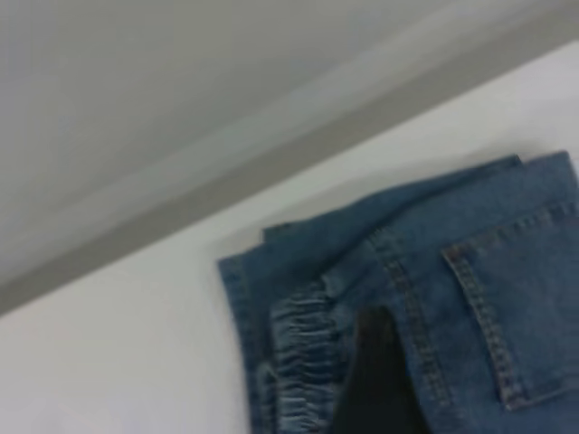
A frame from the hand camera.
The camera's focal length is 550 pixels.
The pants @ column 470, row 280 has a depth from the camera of 17 inches.
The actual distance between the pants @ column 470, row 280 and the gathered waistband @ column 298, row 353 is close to 6 inches.
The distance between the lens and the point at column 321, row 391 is 17 inches.
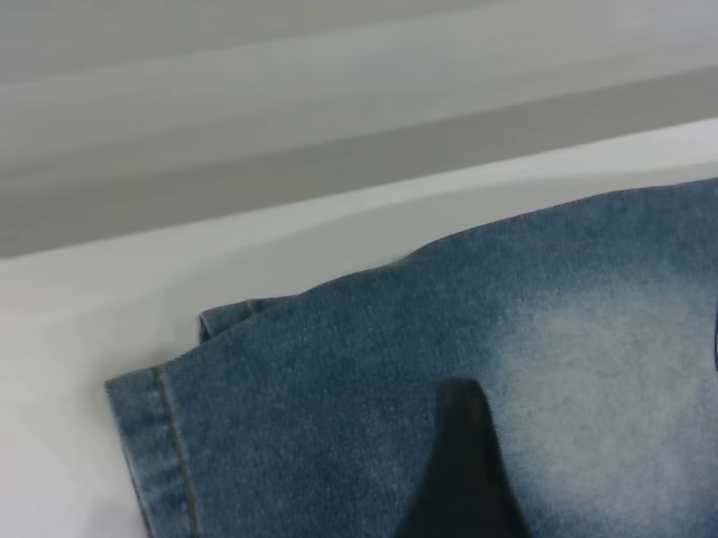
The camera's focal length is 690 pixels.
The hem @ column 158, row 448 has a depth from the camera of 10 inches.
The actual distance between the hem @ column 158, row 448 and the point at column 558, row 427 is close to 6 inches.
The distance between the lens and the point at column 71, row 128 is 11 inches.
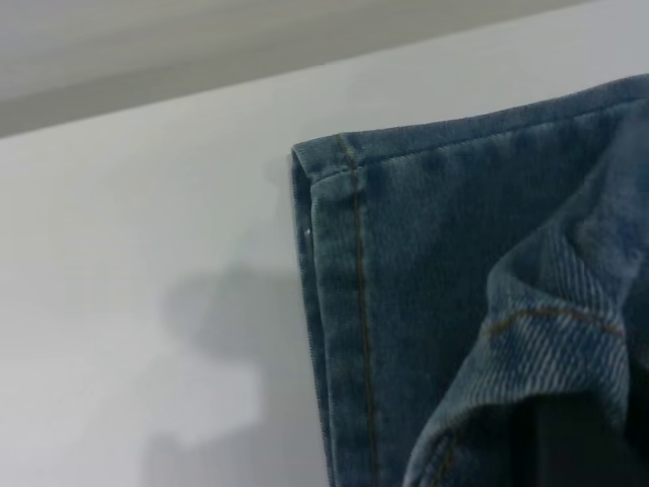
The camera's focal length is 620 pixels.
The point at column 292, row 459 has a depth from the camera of 9 inches.
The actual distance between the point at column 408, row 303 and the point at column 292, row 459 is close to 3 inches.
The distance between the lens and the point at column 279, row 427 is 9 inches.
